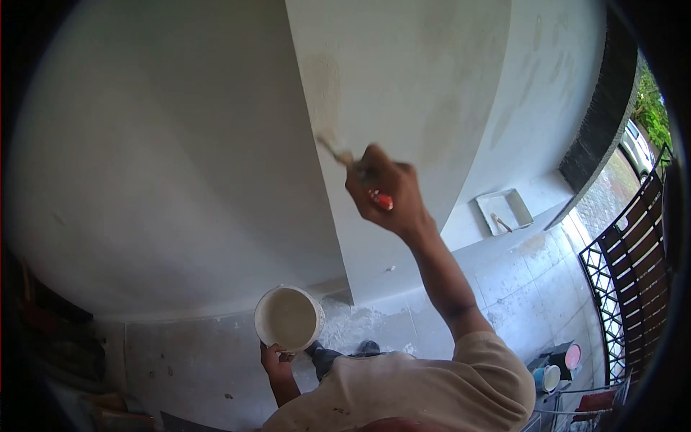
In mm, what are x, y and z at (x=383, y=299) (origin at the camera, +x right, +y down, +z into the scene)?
(300, 622, 1534)

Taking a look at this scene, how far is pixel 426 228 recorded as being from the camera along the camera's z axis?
0.266 m

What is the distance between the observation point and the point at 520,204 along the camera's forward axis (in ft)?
3.612

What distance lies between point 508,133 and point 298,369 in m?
1.909

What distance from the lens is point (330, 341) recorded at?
1390 mm

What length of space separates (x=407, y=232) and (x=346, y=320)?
4.637 ft

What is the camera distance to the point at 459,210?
1242 mm

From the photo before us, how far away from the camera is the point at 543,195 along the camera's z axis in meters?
1.254

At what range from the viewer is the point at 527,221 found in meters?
1.047

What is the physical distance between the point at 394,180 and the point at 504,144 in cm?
105.2

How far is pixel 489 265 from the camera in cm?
155.2

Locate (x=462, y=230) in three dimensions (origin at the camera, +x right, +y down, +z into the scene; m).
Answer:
(0.692, 0.084, 1.149)

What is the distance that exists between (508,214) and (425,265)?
1.230 meters

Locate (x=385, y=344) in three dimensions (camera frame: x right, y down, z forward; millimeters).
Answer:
(301, 903, 1345)

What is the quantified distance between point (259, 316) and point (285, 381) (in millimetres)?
217

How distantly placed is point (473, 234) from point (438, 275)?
3.361 ft

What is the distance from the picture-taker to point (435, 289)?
1.060 feet

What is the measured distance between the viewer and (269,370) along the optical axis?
1.347ft
